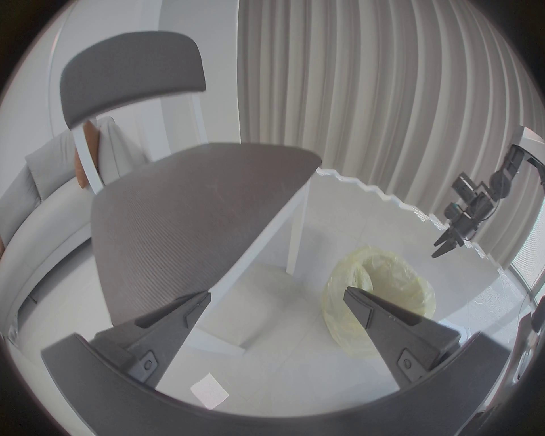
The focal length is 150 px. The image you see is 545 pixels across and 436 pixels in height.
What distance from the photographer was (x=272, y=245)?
0.76 metres

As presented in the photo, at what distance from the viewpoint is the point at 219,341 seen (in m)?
0.40

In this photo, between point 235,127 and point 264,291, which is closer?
point 264,291

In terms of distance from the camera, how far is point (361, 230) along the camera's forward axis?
82.5 cm

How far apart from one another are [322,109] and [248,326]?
164.9 cm

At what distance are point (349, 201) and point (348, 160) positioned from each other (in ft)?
1.30

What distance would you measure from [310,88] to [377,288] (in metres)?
1.55

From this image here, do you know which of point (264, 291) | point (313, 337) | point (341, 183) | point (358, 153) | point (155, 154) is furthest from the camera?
point (341, 183)

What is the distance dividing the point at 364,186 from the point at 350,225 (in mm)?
637

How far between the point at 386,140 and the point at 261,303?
139.2cm

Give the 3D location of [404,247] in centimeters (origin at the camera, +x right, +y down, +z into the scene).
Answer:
(80.8, 17.2, 69.4)

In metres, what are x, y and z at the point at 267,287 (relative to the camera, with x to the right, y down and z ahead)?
(-0.016, 0.284, 0.572)

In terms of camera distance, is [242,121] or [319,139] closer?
[319,139]

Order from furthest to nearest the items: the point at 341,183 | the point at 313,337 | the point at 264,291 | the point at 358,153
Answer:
the point at 341,183 → the point at 358,153 → the point at 264,291 → the point at 313,337

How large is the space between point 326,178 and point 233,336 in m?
1.48

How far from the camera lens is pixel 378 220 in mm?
894

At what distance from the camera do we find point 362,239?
0.77 metres

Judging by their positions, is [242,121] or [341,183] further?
[242,121]

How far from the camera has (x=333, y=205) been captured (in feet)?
3.40

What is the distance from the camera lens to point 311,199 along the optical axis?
1.10m

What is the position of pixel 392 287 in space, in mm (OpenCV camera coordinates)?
(370, 211, 344)

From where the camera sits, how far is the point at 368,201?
1.09 meters

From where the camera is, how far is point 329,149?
1.24m
